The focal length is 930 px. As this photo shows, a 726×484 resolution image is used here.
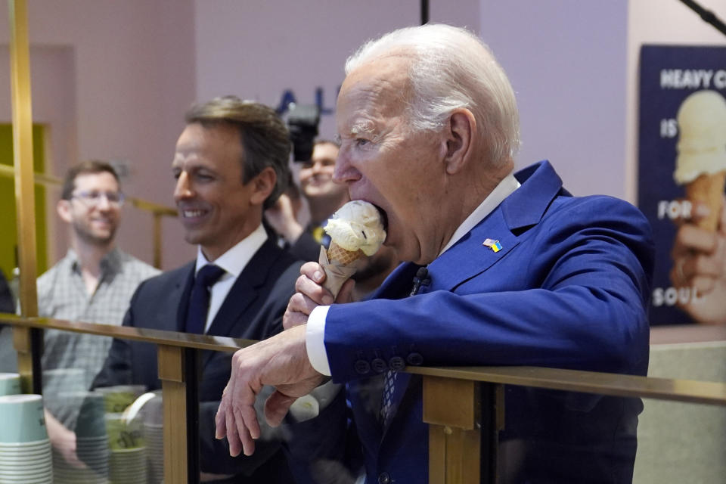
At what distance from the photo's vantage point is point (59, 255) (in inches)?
239

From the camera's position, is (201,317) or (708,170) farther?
(708,170)

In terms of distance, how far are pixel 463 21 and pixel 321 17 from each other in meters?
1.27

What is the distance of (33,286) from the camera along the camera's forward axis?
6.84 ft

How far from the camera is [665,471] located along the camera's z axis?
1.01 metres

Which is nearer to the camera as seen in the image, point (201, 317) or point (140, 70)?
point (201, 317)

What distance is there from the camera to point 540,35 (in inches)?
148

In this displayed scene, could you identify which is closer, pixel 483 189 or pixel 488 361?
pixel 488 361

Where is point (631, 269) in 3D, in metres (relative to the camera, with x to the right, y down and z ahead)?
(0.36, 0.04, 1.24)

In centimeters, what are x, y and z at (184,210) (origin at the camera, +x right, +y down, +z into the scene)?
(-48, -8, 252)

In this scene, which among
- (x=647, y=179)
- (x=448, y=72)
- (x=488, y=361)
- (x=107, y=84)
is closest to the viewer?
(x=488, y=361)

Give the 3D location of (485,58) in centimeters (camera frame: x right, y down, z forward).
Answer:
(20, -30, 151)

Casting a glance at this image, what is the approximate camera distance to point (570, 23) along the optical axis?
3.71m

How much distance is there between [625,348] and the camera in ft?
3.64

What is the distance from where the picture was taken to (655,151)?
3652 millimetres

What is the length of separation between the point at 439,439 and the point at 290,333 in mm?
236

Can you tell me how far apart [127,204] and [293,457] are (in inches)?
194

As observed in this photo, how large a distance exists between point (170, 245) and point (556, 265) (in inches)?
201

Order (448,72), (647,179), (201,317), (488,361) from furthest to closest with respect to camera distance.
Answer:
(647,179), (201,317), (448,72), (488,361)

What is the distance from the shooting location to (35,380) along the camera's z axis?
79.5 inches

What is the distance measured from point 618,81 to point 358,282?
1574 mm

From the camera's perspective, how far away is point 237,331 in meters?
2.21

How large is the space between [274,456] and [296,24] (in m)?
4.21
